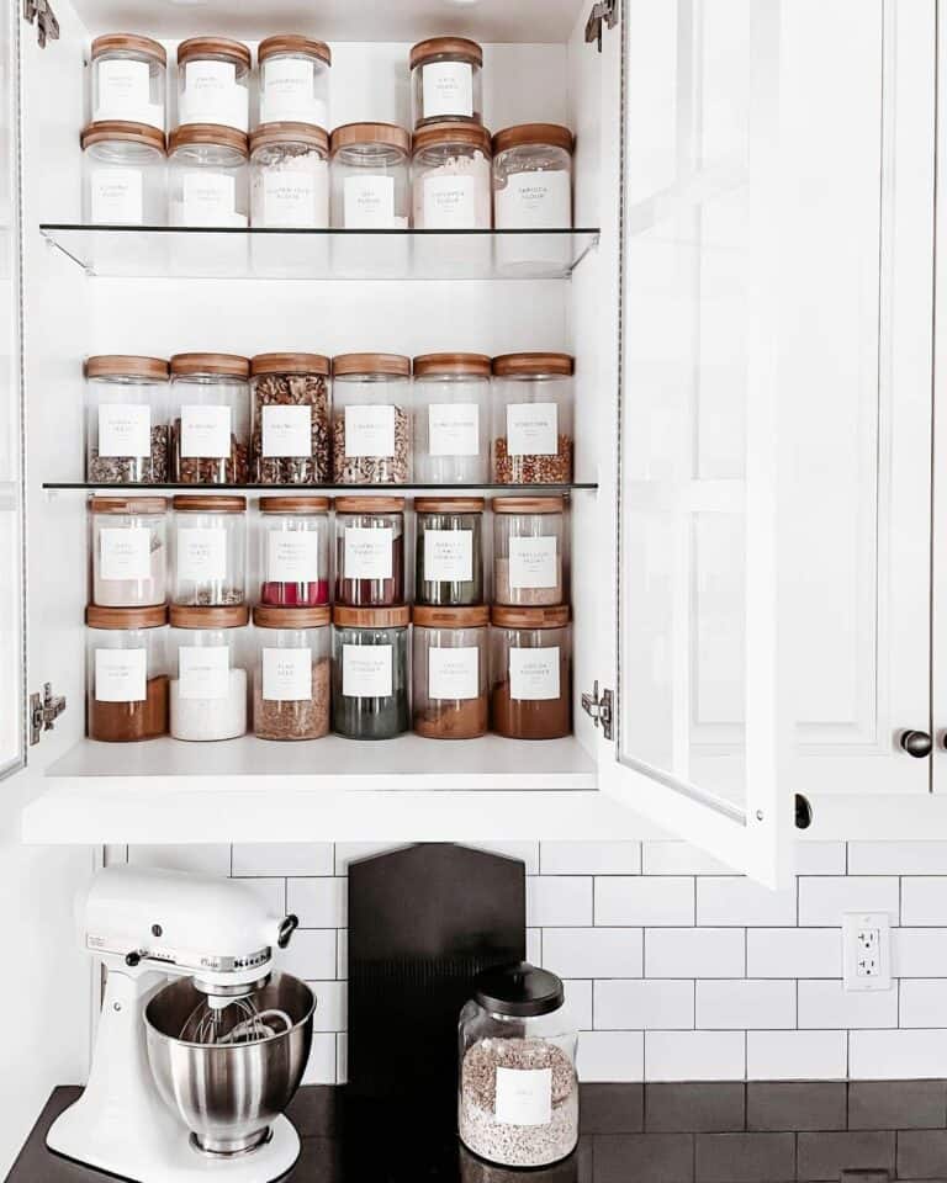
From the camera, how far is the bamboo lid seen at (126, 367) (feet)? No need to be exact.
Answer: 7 ft
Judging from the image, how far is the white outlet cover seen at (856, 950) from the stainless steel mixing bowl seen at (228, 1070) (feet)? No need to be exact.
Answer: 3 ft
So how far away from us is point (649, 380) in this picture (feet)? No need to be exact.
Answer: 6 ft
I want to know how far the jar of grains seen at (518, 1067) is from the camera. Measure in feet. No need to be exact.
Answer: 7 ft
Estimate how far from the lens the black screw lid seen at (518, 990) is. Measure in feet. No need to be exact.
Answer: 7 ft
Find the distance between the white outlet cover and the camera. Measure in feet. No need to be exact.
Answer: 8 ft
